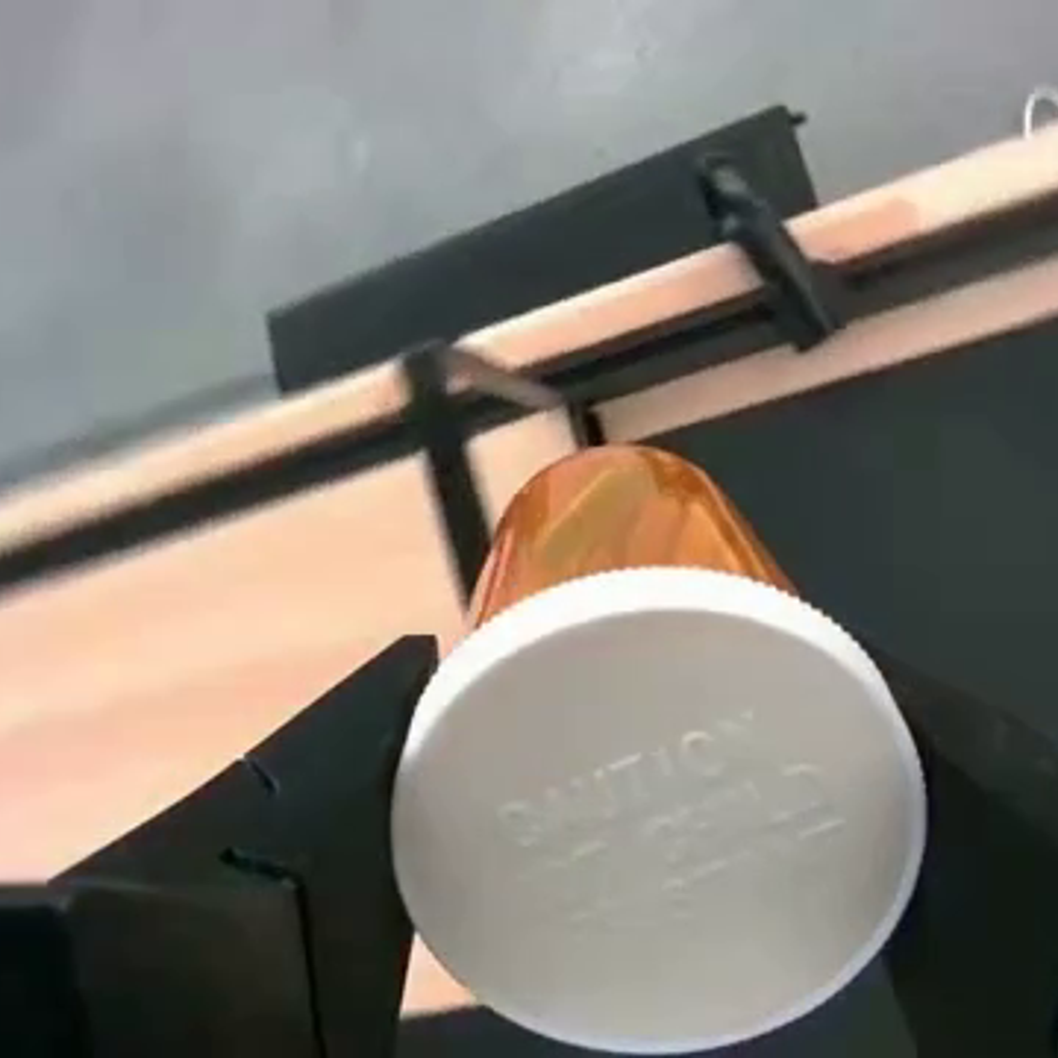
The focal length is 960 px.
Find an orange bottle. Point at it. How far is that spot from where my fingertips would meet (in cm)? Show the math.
Where the fingertips would meet: pixel (649, 694), depth ≈ 10.9 cm
Orange bottle: pixel (639, 733), depth ≈ 7.6 cm
Forward = object depth - fingertip depth = 7.6 - 10.9 = -3.3 cm
Right of the fingertips ≈ -0.4 cm
Down from the fingertips ≈ -0.2 cm
Total distance = sqrt(forward^2 + right^2 + down^2) = sqrt((-3.3)^2 + (-0.4)^2 + (-0.2)^2) = 3.3 cm
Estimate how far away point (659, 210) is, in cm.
38.0
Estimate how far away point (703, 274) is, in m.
0.357
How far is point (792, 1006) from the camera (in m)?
0.083
